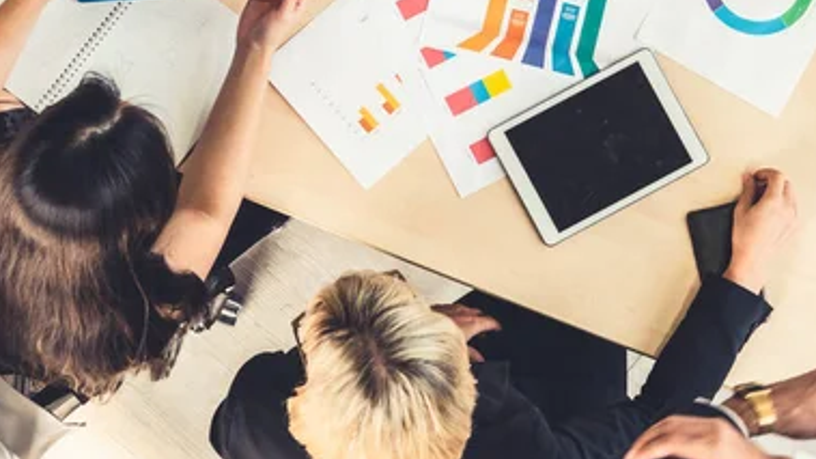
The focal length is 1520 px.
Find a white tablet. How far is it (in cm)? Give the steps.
Pixel: (597, 147)
Edge pixels: (517, 190), (681, 104)
Span in the image = √((681 - 517)² + (190 - 104)²) = 185 px
True span ≈ 23.5 cm
Distance = focal length · true span / span in the image = 1520 · 23.5 / 185 = 193.1 cm
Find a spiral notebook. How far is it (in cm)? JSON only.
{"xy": [97, 33], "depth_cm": 196.3}
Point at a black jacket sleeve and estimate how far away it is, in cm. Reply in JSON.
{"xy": [662, 388], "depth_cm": 194.7}
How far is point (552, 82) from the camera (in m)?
1.955
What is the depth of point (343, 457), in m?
1.748
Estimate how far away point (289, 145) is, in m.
1.953
